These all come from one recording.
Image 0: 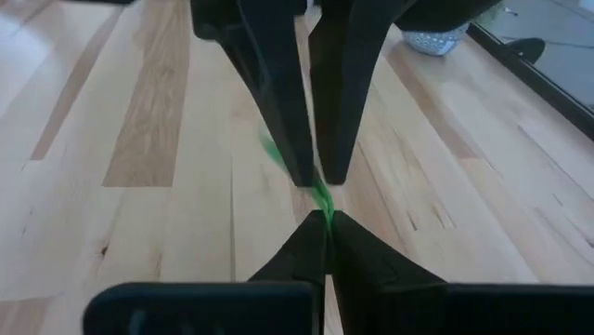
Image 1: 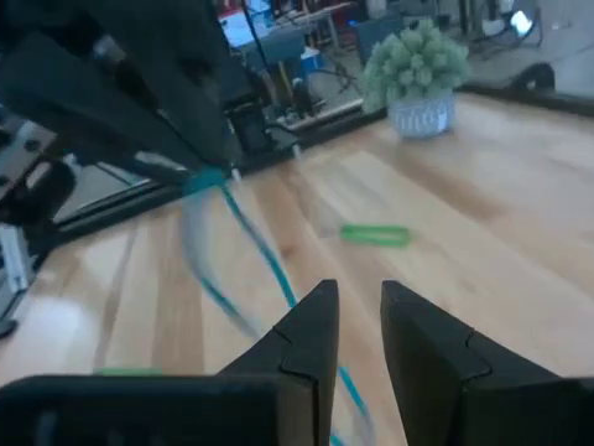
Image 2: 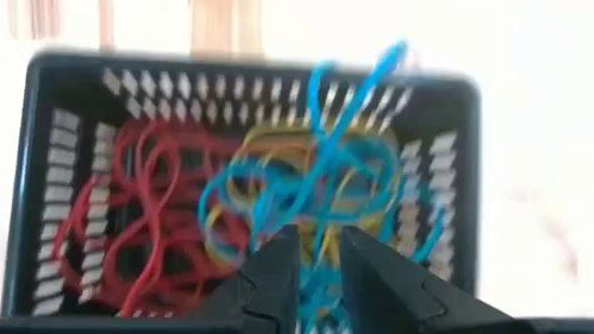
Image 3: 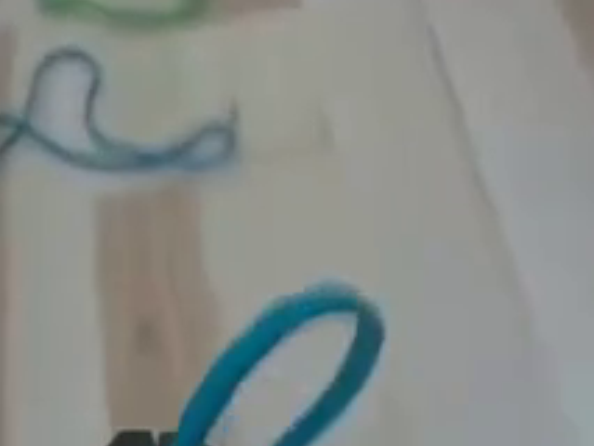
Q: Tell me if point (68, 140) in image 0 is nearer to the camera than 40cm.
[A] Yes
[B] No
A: [A] Yes
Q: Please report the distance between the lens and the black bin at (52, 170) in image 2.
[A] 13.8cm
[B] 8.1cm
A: [A] 13.8cm
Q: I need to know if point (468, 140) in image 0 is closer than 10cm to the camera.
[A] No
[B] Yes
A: [A] No
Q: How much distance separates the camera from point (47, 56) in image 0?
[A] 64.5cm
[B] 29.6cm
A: [B] 29.6cm
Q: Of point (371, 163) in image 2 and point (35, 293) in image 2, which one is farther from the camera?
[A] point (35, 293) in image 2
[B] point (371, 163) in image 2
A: [B] point (371, 163) in image 2
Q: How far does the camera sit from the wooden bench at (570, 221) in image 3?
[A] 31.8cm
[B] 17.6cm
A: [A] 31.8cm
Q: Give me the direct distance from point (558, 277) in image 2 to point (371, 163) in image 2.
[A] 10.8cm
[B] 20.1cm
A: [A] 10.8cm
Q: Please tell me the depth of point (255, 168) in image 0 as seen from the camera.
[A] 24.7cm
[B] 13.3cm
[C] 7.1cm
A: [A] 24.7cm
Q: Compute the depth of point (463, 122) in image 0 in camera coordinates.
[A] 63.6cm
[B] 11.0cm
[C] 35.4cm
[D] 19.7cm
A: [C] 35.4cm
